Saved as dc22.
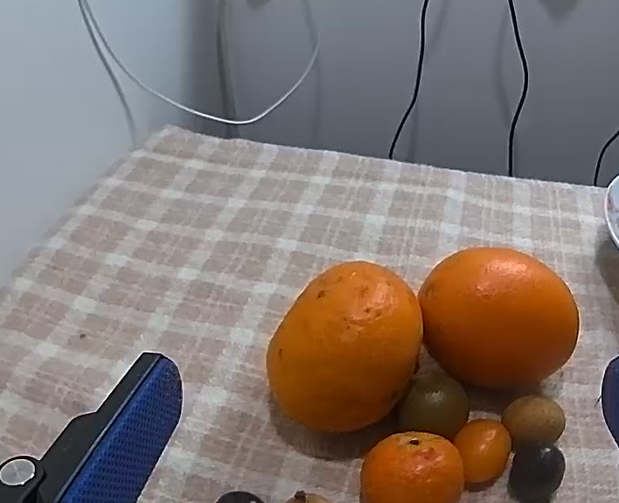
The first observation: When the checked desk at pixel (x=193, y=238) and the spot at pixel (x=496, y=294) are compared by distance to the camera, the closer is the spot at pixel (x=496, y=294).
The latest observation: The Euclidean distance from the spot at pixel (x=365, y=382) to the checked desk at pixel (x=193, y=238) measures 18 centimeters.
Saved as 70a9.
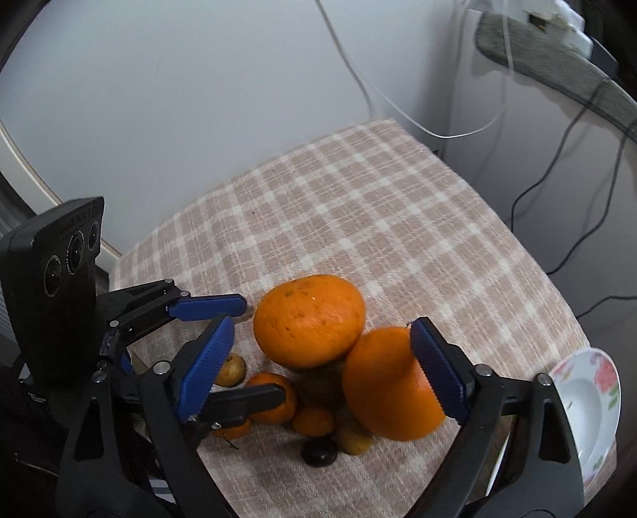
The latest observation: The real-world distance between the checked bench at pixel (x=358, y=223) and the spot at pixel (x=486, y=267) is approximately 13 centimeters.
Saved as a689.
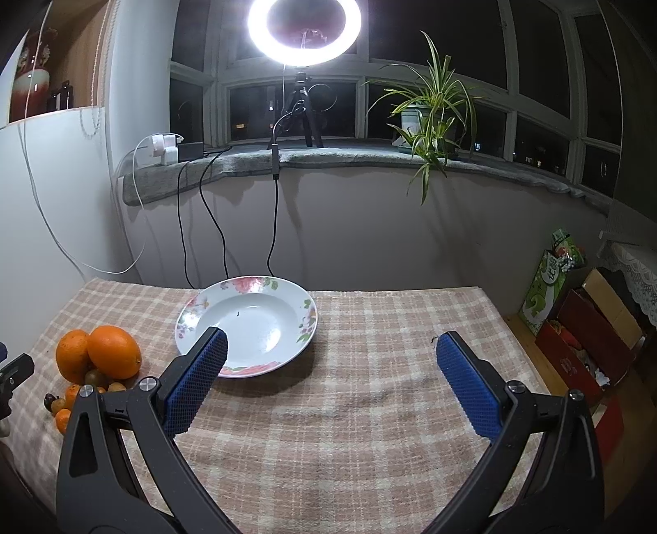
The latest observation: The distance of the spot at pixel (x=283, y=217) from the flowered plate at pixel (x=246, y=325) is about 27 centimeters.
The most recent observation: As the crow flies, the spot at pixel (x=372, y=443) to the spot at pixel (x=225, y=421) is 14 centimeters.
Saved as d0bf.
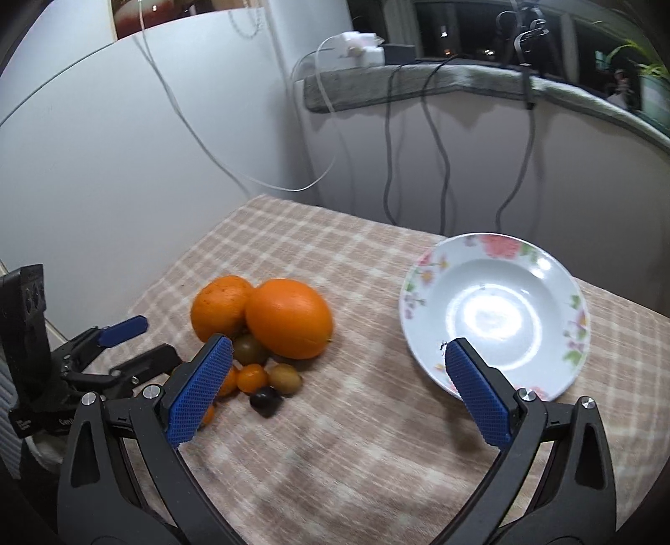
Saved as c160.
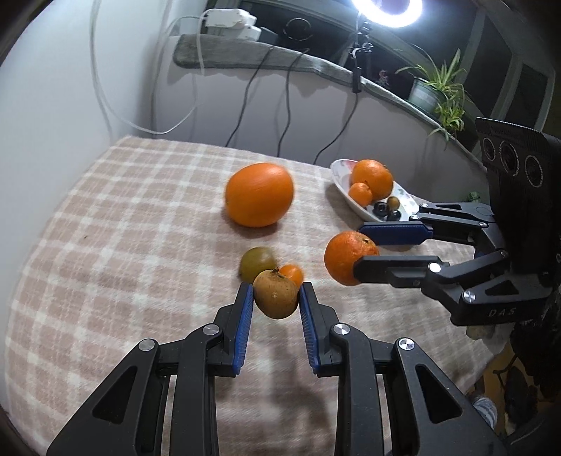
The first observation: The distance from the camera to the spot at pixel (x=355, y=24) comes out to 52 centimeters.
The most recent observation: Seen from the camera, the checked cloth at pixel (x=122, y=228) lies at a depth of 17 centimeters.
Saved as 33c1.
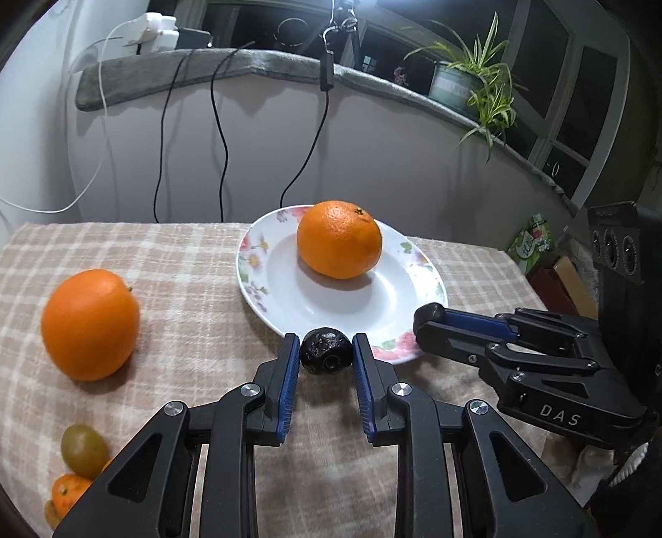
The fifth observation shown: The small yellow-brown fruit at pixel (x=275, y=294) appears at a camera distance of 11 centimeters.
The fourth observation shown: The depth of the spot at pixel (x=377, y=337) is 22 centimeters.
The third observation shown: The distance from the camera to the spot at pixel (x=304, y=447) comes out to 18 centimeters.
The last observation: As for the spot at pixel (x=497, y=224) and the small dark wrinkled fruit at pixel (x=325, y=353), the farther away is the spot at pixel (x=497, y=224).
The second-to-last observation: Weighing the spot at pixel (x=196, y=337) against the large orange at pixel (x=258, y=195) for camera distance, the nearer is the spot at pixel (x=196, y=337).
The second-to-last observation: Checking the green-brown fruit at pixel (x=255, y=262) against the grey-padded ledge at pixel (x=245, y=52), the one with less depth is the green-brown fruit.
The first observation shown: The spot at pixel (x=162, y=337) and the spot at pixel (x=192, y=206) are 12 centimeters apart.
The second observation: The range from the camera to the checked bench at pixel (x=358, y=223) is 23 centimeters.
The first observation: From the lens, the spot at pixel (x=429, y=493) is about 17 centimeters away.
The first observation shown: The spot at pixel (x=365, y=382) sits 20 centimeters from the camera.
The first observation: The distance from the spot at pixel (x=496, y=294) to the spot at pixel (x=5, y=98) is 29 centimeters.
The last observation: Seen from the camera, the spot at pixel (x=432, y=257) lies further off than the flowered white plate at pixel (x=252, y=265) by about 13 centimeters.
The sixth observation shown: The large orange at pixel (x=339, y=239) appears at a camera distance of 19 centimeters.
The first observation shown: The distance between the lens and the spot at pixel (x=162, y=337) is 27 centimeters.
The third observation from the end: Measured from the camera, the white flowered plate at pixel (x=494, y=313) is 20 centimeters away.
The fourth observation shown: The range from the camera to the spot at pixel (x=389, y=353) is 21 centimeters.
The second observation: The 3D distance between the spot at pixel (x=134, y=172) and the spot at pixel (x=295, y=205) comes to 20 centimeters.
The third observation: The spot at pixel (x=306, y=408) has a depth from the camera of 21 centimeters.
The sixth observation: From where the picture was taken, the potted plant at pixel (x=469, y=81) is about 37 centimeters away.
